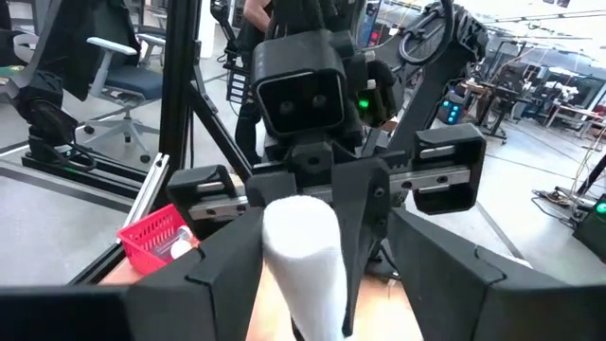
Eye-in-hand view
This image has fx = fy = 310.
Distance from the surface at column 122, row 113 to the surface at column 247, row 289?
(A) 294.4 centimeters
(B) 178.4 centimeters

A

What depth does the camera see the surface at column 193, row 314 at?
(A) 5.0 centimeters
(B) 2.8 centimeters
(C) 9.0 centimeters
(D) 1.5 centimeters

A

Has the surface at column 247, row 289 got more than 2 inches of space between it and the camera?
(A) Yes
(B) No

A

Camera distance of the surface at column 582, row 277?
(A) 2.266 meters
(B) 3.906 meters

A

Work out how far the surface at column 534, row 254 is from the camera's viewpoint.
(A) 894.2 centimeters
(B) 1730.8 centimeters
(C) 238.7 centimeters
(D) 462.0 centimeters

C

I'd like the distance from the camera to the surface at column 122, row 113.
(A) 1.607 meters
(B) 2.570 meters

B

